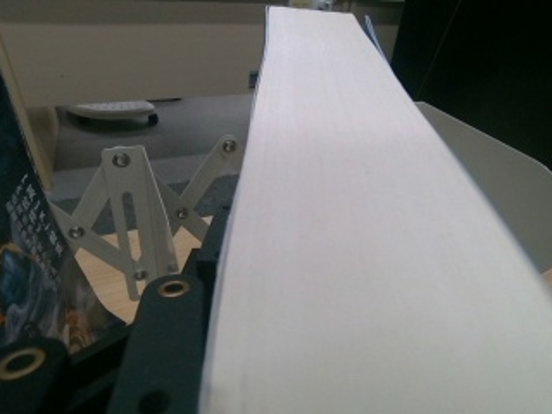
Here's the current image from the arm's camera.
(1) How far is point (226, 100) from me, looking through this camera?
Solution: 222 cm
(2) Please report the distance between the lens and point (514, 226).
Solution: 23 cm
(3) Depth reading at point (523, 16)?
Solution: 119 cm
